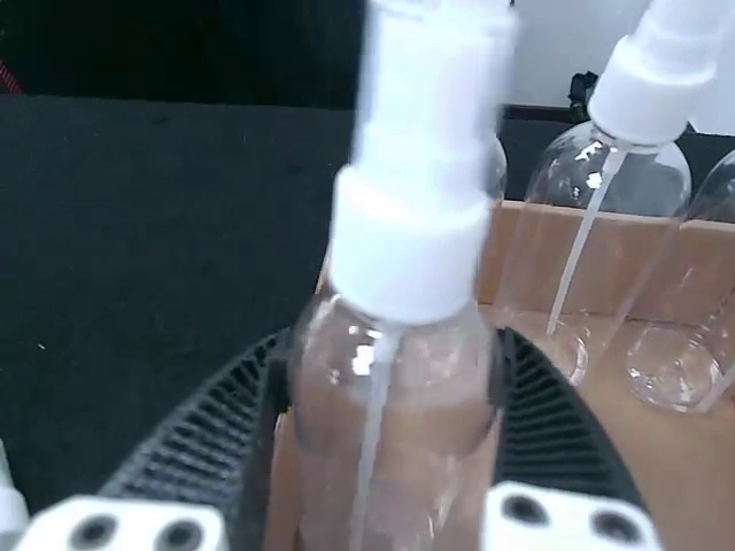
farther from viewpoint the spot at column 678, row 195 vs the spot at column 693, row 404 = spot at column 693, row 404
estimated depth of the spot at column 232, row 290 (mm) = 227
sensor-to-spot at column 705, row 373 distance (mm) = 196
